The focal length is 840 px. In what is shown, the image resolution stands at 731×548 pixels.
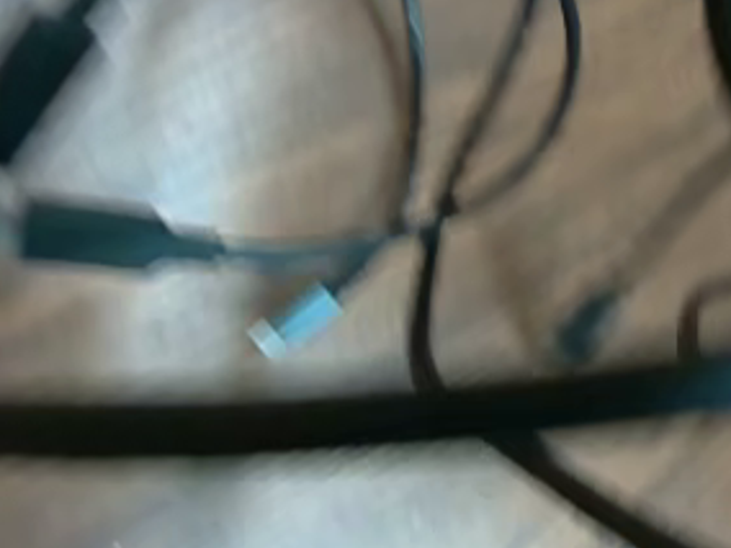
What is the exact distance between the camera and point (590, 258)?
31.9 centimetres

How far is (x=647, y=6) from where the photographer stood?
1.071 ft

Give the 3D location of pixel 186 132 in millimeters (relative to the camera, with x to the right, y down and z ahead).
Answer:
(-54, -43, 274)

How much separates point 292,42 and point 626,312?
0.161m

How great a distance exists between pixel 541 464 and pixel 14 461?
178 millimetres

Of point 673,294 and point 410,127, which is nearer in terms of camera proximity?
point 410,127

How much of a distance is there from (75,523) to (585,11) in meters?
0.251

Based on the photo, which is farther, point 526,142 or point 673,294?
point 673,294

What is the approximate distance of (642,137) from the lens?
0.326 m

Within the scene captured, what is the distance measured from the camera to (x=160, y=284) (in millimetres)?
271

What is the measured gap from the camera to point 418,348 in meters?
0.297

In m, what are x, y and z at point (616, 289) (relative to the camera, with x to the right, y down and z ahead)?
(0.100, 0.006, 0.322)

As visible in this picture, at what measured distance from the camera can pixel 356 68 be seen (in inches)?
11.43

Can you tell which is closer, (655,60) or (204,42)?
(204,42)

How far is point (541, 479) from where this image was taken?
1.025 feet

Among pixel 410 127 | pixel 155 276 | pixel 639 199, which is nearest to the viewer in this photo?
pixel 155 276

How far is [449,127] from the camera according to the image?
300 millimetres

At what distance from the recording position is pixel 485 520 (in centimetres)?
30.5

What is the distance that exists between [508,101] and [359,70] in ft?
0.187

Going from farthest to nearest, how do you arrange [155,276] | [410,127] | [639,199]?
[639,199]
[410,127]
[155,276]

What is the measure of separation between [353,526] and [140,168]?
0.136 metres

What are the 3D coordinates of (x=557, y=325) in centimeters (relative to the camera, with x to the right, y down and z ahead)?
(7.4, 2.0, 31.4)

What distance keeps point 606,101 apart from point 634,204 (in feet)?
0.137
